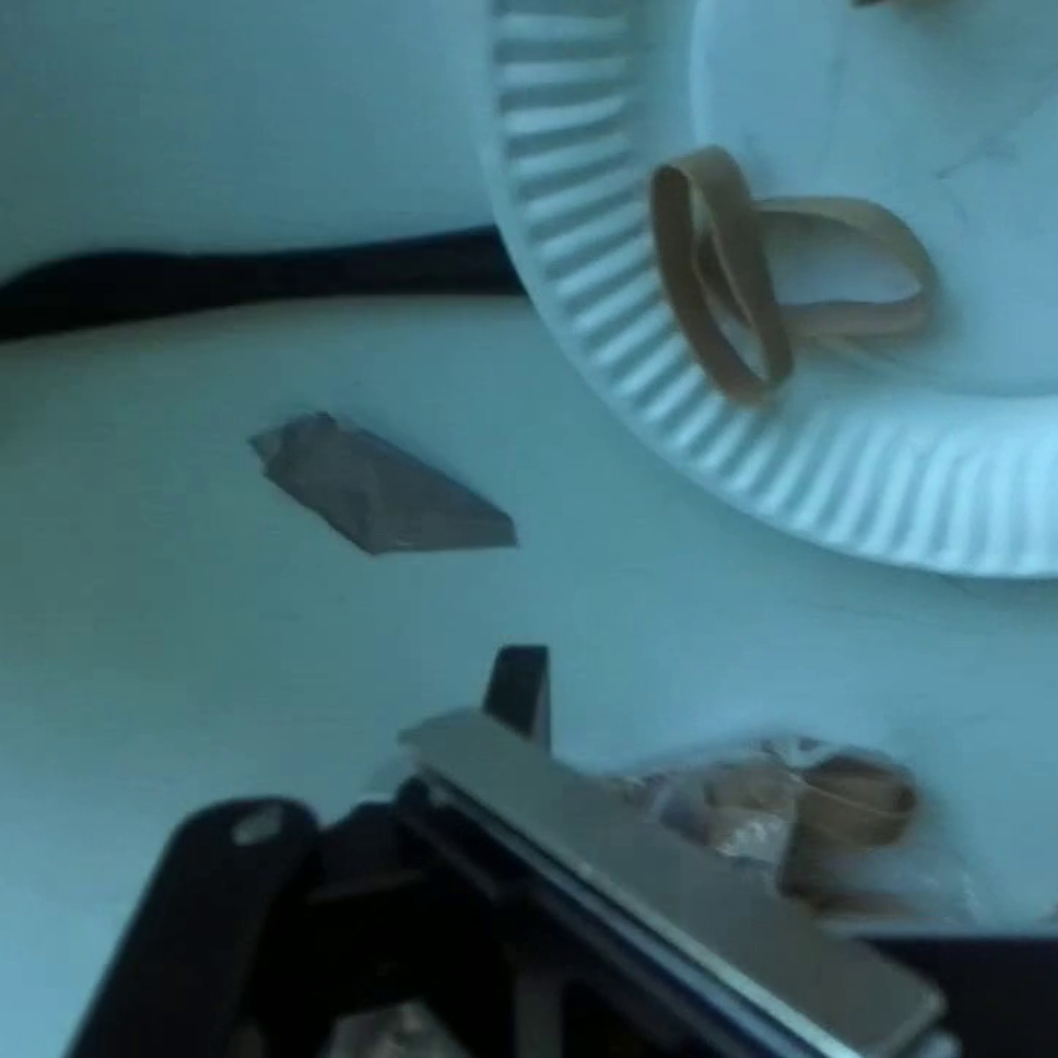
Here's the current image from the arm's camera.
Q: Give the true size of the grey scrap along its longest axis. In meters, please. Round it. Digits only.
A: 0.06
Q: what depth is the black knife at
In meters, please. Round it. Digits only.
A: 0.26
Q: Need depth of the bag from the camera. In meters, please. Round it. Digits only.
A: 0.31
